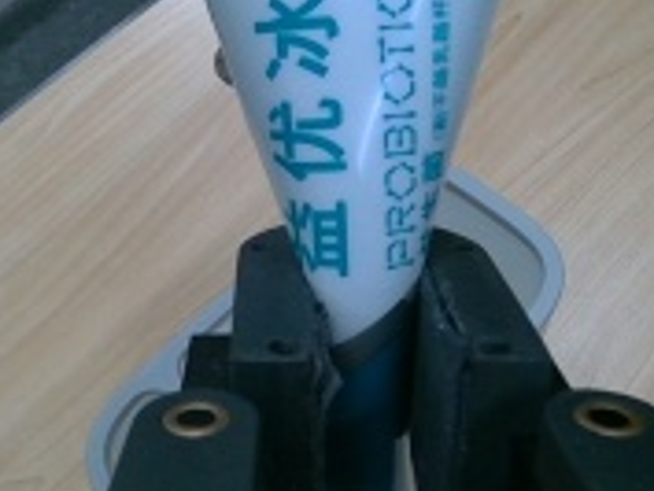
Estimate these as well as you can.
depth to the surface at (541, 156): 40.2 centimetres
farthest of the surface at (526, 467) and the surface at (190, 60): The surface at (190, 60)
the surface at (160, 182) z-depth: 41.8 centimetres
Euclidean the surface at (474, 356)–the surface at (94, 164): 38.2 centimetres
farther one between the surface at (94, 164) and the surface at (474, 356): The surface at (94, 164)
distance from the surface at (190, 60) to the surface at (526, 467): 41.4 centimetres
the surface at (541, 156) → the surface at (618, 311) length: 8.8 centimetres
